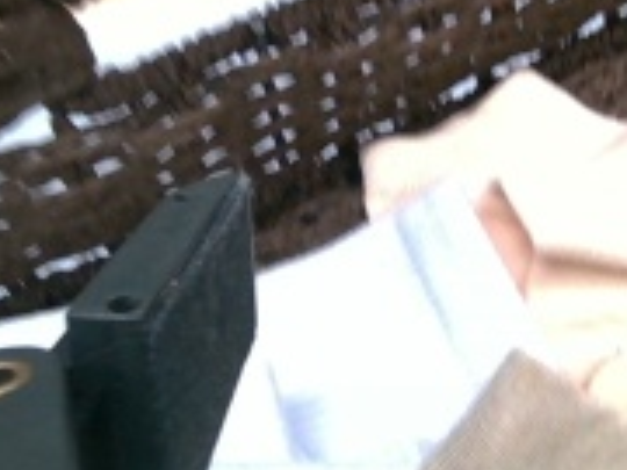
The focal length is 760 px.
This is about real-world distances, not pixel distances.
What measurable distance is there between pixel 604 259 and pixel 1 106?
137 millimetres

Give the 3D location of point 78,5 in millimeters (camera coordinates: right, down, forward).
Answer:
(-48, -48, 158)

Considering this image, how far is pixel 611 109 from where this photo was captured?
22.7cm

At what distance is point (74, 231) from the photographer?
0.644 feet

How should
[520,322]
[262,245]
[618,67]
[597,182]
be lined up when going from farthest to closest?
[618,67], [262,245], [597,182], [520,322]

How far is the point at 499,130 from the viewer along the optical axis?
21.4 cm

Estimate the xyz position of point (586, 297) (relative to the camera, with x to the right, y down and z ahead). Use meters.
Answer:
(0.064, 0.015, 0.172)

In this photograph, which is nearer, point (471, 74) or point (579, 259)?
point (579, 259)

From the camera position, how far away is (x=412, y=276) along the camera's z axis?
18.5cm

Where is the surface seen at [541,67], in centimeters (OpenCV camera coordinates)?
(7.4, -5.4, 23.5)

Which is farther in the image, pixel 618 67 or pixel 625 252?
pixel 618 67

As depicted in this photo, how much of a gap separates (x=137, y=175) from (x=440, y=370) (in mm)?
87

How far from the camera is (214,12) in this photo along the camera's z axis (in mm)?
174

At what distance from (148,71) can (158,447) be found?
11.8 centimetres

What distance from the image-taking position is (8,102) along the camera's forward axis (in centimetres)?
16.6

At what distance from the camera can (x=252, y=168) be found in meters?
0.211

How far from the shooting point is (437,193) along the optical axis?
185 millimetres

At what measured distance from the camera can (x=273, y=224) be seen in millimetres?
219

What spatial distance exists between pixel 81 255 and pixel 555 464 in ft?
0.434

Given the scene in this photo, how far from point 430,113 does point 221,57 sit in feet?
0.244

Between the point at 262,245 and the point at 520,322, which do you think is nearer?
the point at 520,322

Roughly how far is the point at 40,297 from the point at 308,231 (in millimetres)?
72

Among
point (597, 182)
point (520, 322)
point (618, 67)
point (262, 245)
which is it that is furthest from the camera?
point (618, 67)
